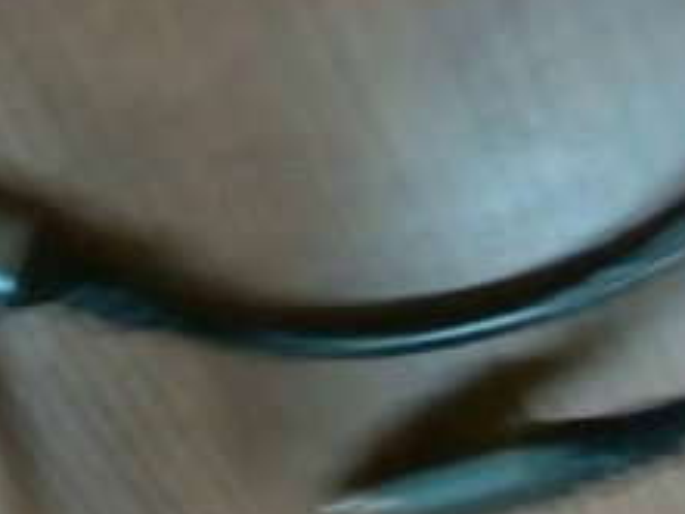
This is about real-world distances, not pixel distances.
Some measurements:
As the crow flies, pixel (246, 360) to pixel (627, 388) is 4.8 centimetres.
From pixel (565, 496) to pixel (190, 239) it is 6.0 centimetres.
From where the picture was taken, pixel (165, 171) is about 11.9 centimetres away.
The distance between the lens and pixel (565, 496) is 13.5 centimetres.
The picture puts pixel (547, 388) at a depth of 13.2 centimetres.
